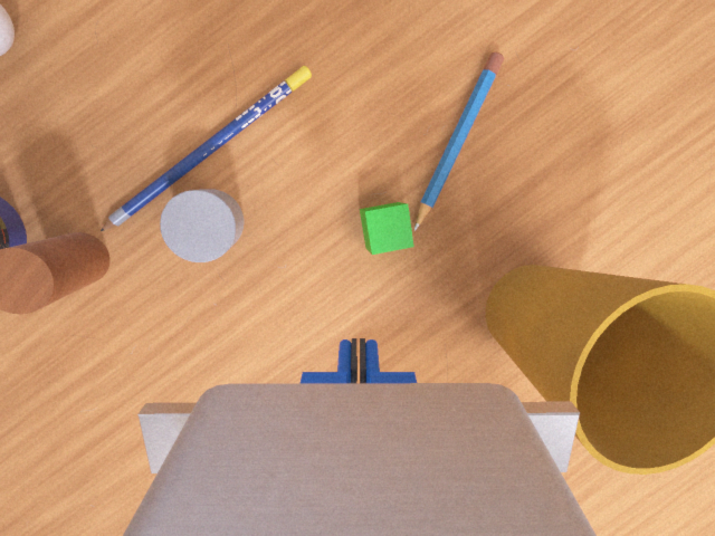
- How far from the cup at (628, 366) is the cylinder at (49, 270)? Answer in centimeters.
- ~30.0 centimeters
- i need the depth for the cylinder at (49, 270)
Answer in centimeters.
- Roughly 18.7 centimeters from the viewpoint.
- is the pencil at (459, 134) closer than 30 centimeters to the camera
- Yes.
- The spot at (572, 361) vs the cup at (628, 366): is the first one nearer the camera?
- Yes.
